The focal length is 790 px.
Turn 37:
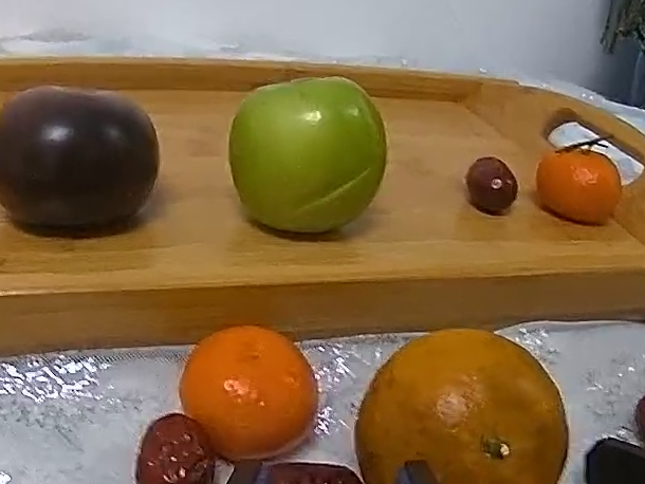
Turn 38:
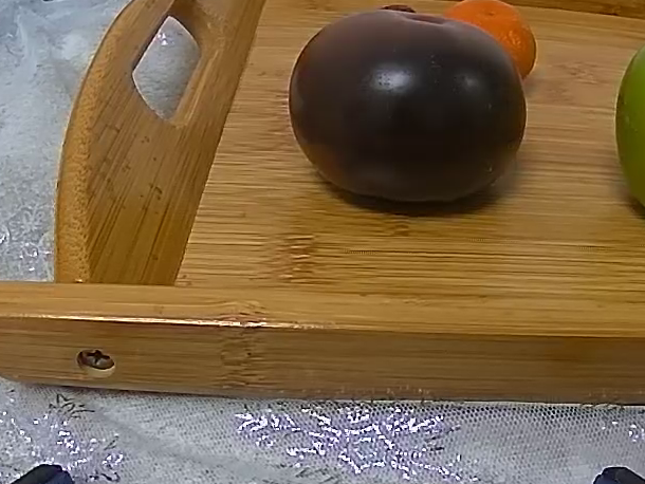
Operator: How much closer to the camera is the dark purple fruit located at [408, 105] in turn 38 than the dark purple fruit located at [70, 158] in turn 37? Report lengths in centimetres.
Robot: 6.2 centimetres
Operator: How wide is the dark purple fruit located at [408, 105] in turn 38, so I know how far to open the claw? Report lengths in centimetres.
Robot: 6.5 centimetres
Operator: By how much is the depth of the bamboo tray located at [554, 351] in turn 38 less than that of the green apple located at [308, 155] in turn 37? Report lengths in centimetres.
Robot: 11.4 centimetres
